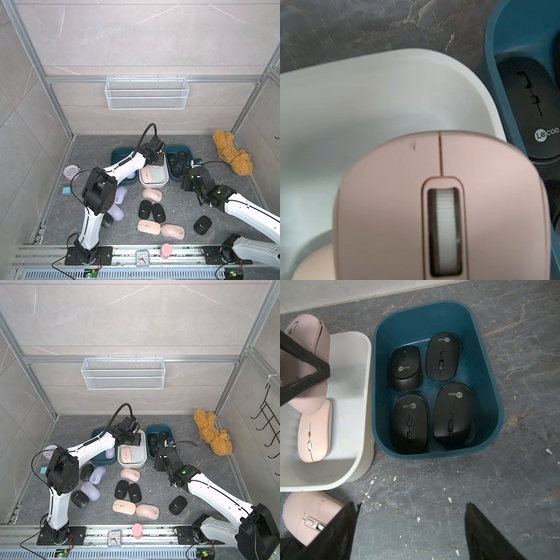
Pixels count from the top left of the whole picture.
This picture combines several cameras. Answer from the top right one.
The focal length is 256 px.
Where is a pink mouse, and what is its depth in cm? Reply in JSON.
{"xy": [440, 245], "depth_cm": 5.9}
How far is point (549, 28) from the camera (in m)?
0.229
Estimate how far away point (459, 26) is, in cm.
22.7
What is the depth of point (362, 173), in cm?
6.0
